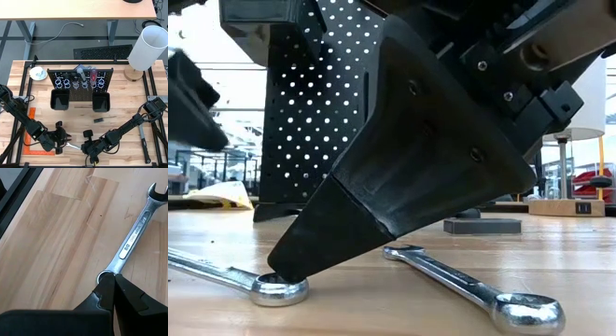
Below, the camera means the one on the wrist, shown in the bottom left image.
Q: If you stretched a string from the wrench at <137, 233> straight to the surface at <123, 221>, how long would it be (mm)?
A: Close to 19 mm.
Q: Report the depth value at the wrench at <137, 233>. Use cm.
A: Somewhere near 12.4 cm.
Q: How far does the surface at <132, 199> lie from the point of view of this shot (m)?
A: 0.146 m or so.
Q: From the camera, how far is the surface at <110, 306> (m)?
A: Somewhere near 0.059 m.
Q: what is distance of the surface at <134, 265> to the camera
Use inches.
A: 4.7 in from the camera.
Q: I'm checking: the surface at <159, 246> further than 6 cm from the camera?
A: Yes.
